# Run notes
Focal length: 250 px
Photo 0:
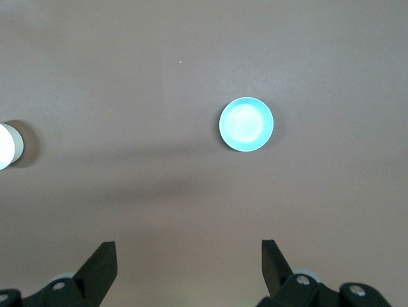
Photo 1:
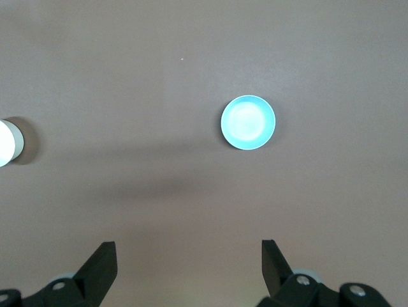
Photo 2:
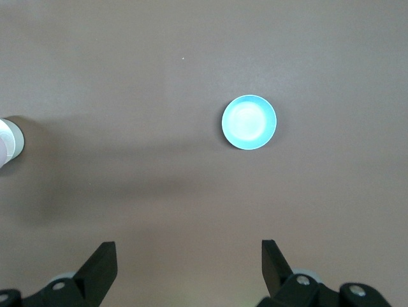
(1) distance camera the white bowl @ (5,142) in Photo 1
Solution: 0.54 m
